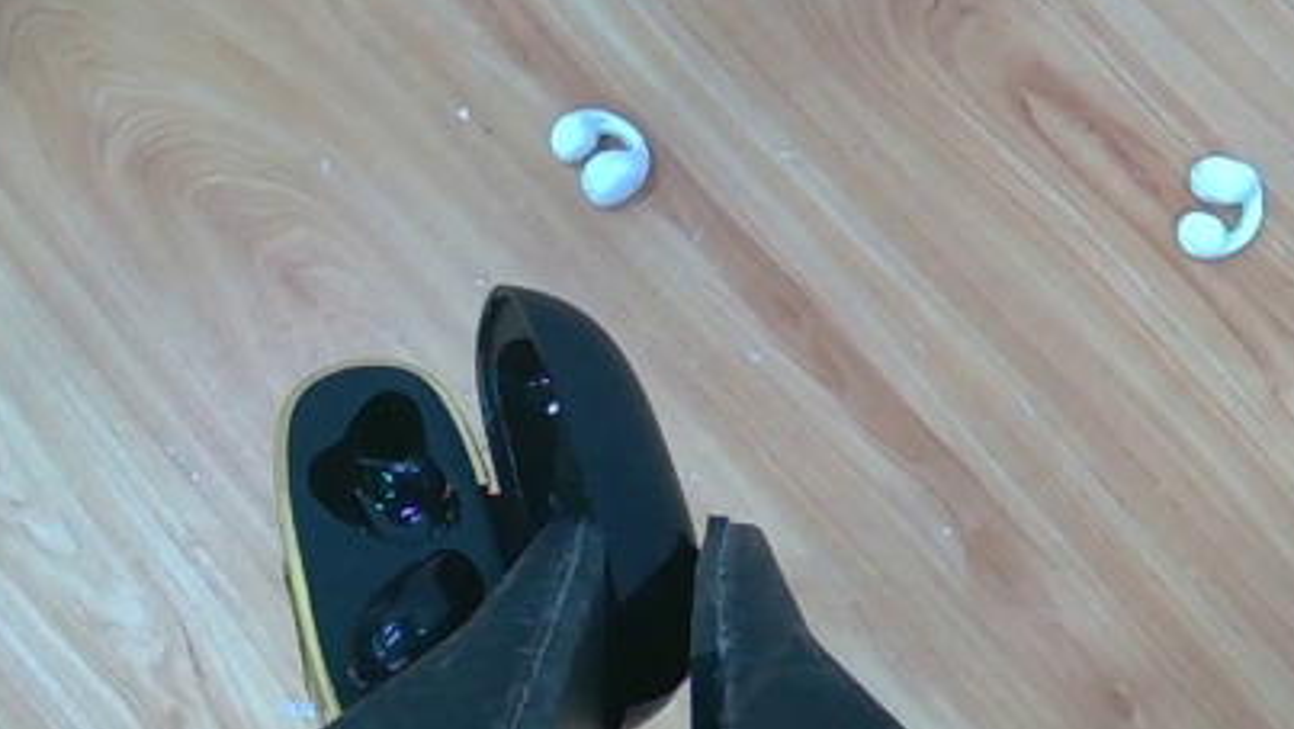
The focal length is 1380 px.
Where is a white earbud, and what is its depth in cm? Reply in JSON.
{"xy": [1228, 184], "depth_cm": 37.1}
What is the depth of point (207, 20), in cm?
38.1
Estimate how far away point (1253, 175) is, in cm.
37.1
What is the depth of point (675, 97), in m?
0.38
